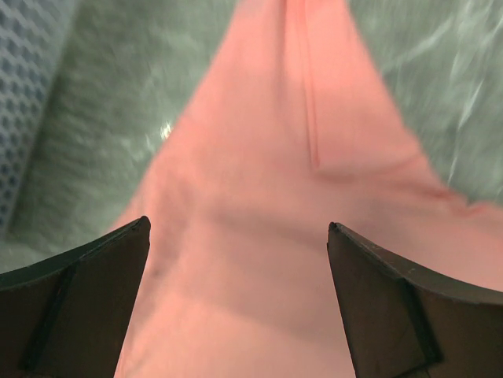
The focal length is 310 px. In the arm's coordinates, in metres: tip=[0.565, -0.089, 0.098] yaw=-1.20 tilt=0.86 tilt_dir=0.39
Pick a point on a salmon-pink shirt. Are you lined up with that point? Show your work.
Salmon-pink shirt: pixel (259, 236)
Going straight down, the gripper lands at: (245, 212)
Gap right in the image ≈ 0.011 m
Gap up in the image ≈ -0.017 m
Image right, in the arm's axes = (cos(yaw), sin(yaw)) = (cos(-1.20), sin(-1.20)) = (0.362, -0.932)
Image up, in the arm's axes = (-sin(yaw), cos(yaw)) = (0.932, 0.362)
Move = gap right * image right + gap up * image up = 0.011 * (0.362, -0.932) + (-0.017) * (0.932, 0.362) = (-0.012, -0.016) m
Target = tip + move = (0.565, -0.089) + (-0.012, -0.016) = (0.553, -0.105) m
Length of the move = sqrt((-0.012)^2 + (-0.016)^2) = 0.02000 m
Lined up (within 0.02 m)? 0.02000 >= 0.02, so no
